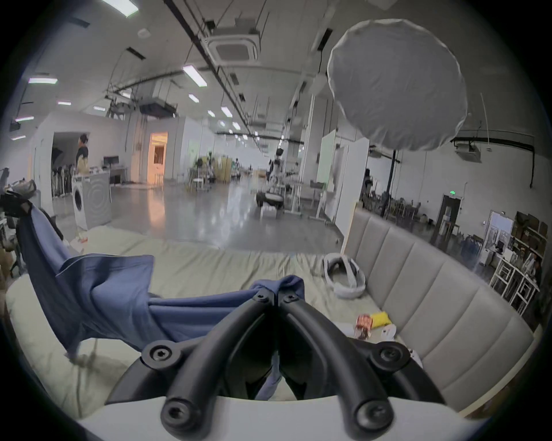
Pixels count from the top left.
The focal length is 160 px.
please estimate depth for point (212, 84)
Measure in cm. 447.5
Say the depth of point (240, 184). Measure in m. 6.482
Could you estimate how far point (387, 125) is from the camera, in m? 0.704
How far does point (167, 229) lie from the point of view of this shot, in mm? 2187
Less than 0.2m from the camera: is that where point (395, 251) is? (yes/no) No
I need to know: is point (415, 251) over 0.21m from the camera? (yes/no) Yes
